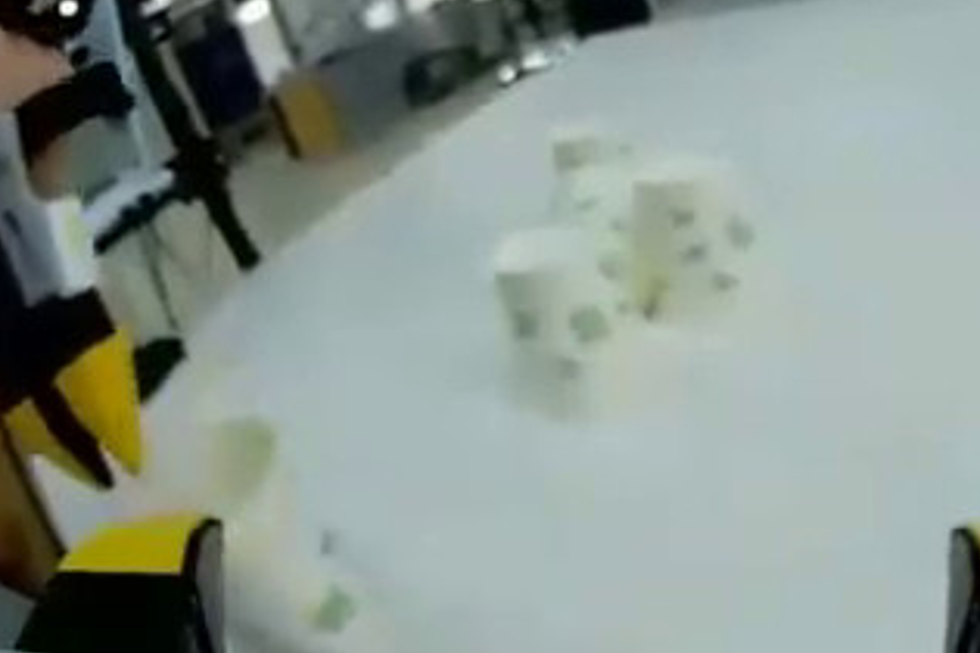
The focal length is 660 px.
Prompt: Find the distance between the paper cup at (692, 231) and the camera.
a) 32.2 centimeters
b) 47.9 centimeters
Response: a

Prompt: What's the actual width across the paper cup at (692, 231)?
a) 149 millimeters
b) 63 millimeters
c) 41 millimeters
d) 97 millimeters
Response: b

